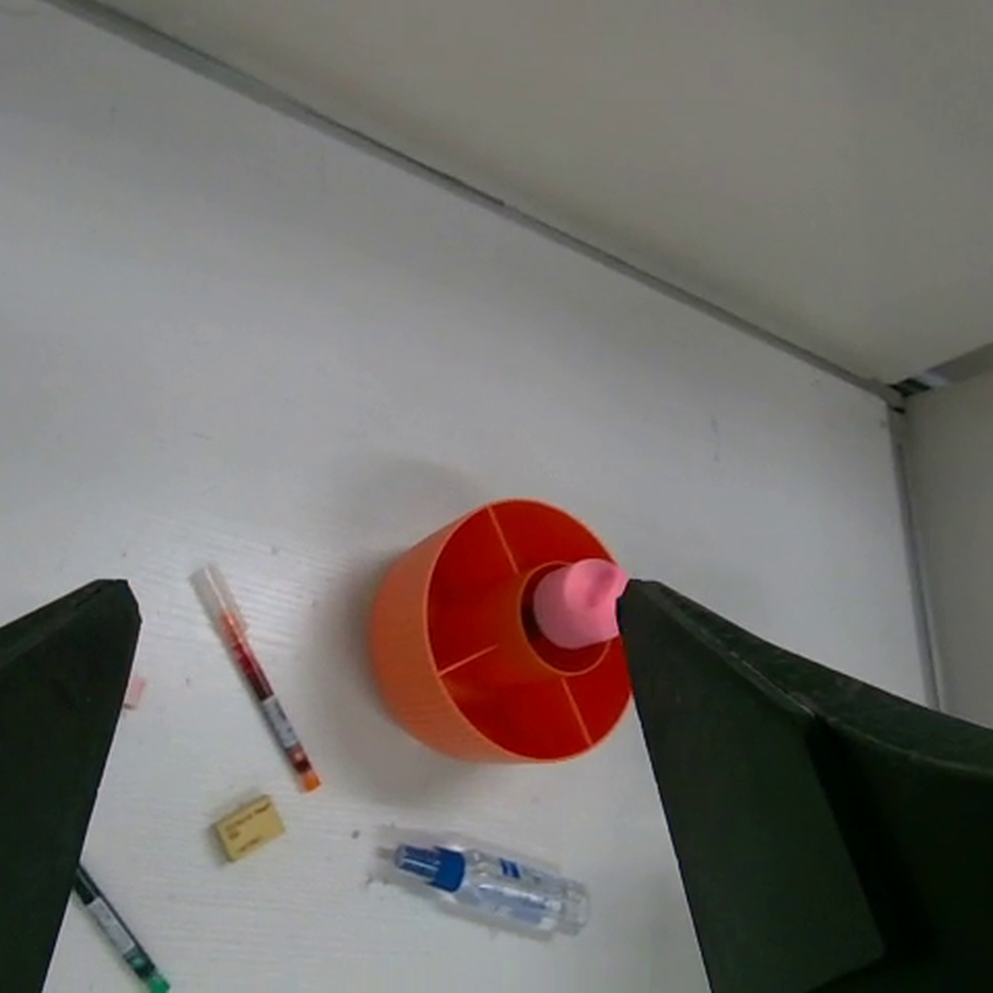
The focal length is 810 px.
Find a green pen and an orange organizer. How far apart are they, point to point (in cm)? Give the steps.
Green pen: at (94, 898), depth ≈ 39.1 cm
Orange organizer: at (478, 687), depth ≈ 48.0 cm
Offset in the image plane ≈ 21.2 cm
Depth offset = 48.0 − 39.1 = 8.9 cm
Straight-line distance = √(offset in the image plane² + depth offset²) = √(21.2² + 8.9²) = 23.0 cm
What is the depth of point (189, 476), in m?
0.482
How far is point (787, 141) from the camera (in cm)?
60.2
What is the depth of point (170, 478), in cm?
47.6
